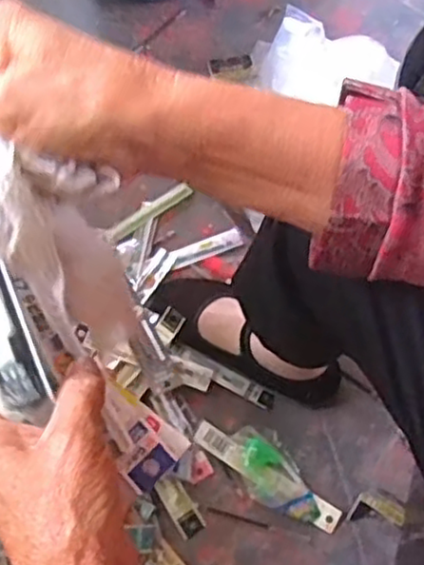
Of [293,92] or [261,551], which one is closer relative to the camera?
[261,551]

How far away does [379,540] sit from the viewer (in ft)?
2.367

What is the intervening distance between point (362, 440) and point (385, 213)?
507mm

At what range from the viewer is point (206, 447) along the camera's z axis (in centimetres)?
75.9

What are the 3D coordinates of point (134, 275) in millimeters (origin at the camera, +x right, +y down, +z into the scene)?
(-94, -10, 831)

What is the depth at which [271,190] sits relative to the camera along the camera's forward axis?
1.018ft

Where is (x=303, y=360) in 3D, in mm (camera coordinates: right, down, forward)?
(89, 74, 658)

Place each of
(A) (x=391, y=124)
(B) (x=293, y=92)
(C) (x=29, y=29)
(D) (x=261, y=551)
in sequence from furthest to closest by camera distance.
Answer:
(B) (x=293, y=92)
(D) (x=261, y=551)
(A) (x=391, y=124)
(C) (x=29, y=29)

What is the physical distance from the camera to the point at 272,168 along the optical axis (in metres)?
0.299

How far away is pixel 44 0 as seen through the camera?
104.5 cm

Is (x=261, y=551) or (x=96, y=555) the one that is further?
(x=261, y=551)

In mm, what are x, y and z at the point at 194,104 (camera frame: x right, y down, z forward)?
(-7, -74, 276)

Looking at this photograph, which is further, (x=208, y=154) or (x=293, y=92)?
(x=293, y=92)

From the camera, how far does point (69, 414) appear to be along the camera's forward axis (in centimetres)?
29.2

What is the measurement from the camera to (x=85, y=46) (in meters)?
0.271

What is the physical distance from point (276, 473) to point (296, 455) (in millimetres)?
34

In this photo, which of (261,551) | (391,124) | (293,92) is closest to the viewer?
(391,124)

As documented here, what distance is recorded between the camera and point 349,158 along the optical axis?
0.299 m

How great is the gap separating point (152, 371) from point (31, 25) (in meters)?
0.528

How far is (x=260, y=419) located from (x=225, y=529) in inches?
4.77

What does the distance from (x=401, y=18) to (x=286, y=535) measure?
28.80 inches

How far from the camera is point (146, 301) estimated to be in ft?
2.706
